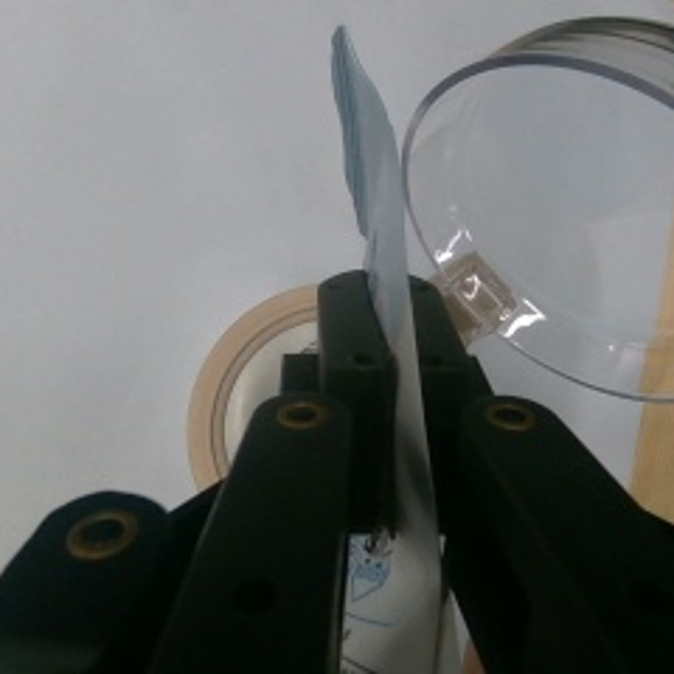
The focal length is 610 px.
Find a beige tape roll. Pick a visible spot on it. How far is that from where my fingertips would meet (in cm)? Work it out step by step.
Where the fingertips would meet: pixel (385, 348), depth ≈ 11.2 cm
Beige tape roll: pixel (271, 321), depth ≈ 16.3 cm
Forward = object depth - fingertip depth = 16.3 - 11.2 = 5.1 cm
Right of the fingertips ≈ -2.6 cm
Down from the fingertips ≈ -0.6 cm
Straight-line distance = sqrt(forward^2 + right^2 + down^2) = sqrt(5.1^2 + (-2.6)^2 + (-0.6)^2) = 5.8 cm
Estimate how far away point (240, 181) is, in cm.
26.2
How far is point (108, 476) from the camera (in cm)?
24.4
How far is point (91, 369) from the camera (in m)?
0.247
